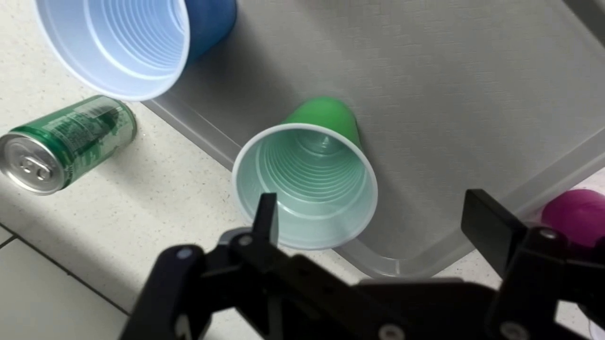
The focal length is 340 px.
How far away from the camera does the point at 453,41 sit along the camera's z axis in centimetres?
27.3

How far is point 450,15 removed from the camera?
266 millimetres

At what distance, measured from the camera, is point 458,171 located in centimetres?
32.1

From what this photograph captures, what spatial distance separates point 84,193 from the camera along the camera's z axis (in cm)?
40.9

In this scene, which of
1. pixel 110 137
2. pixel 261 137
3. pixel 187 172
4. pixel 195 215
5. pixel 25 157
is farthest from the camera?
pixel 195 215

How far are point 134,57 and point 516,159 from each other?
0.322 meters

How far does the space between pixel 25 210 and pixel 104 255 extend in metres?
0.111

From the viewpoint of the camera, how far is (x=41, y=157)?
26.3 centimetres

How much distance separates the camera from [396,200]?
1.133 feet

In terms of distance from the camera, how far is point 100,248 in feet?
1.462

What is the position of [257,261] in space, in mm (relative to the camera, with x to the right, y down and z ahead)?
(-14, 28, 100)

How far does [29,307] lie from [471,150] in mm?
531

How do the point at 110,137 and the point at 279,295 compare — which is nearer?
the point at 279,295

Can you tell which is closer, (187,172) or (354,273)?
(187,172)

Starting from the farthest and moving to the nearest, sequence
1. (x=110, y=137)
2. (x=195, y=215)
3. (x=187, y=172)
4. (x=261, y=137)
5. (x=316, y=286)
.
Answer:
(x=195, y=215)
(x=187, y=172)
(x=110, y=137)
(x=261, y=137)
(x=316, y=286)

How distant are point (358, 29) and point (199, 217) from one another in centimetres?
26.6

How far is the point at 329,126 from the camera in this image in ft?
0.673

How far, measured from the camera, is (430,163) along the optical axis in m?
0.322

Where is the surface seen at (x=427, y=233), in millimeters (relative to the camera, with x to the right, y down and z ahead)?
(127, 69, 357)

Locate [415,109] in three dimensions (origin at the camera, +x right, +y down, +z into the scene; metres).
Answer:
(0.096, -0.050, 0.301)

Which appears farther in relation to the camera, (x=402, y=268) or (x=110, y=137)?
(x=402, y=268)

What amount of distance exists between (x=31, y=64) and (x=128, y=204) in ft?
0.563

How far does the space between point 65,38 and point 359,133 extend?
0.228 metres
